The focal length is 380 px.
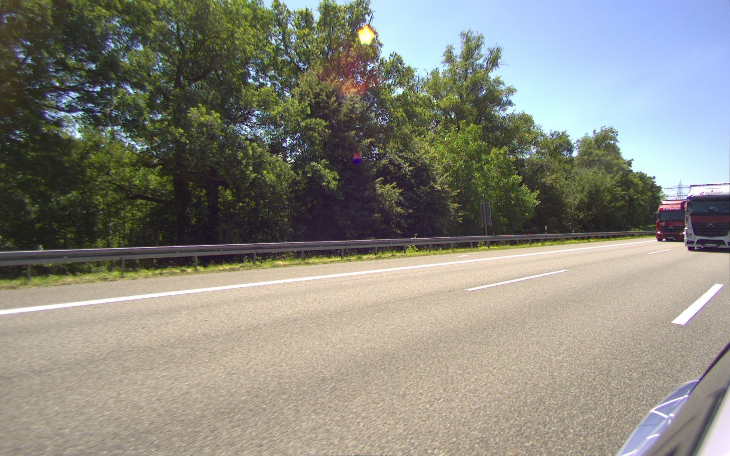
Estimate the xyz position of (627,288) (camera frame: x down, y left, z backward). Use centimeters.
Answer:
(142, -611, -864)

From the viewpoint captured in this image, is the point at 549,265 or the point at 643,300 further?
the point at 549,265

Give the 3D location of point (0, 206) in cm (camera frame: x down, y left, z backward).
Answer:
(-53, 1120, -1177)

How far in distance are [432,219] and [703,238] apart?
16048 mm

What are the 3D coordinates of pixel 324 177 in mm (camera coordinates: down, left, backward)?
(-2449, 1917, -20619)

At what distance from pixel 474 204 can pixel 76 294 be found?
102ft

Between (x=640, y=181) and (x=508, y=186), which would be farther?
(x=640, y=181)

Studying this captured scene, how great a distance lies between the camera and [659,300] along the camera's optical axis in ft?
24.1

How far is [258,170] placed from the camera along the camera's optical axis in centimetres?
1853

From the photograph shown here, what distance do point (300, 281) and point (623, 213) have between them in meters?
60.8

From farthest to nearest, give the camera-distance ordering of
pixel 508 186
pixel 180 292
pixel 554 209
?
pixel 554 209 > pixel 508 186 > pixel 180 292

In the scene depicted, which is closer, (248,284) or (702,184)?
(248,284)

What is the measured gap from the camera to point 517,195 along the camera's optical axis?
35.5m

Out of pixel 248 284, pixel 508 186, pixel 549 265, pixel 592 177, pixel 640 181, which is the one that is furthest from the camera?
pixel 640 181

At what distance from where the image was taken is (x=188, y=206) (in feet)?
66.2

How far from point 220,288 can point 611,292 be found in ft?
28.0

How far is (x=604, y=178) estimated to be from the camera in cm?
5243

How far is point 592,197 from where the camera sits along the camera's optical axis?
157ft

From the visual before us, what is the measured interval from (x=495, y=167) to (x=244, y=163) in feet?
77.9

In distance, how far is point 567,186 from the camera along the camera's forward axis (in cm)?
5199

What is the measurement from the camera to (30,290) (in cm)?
817

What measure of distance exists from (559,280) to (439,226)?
17374mm

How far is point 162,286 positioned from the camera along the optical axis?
28.9ft
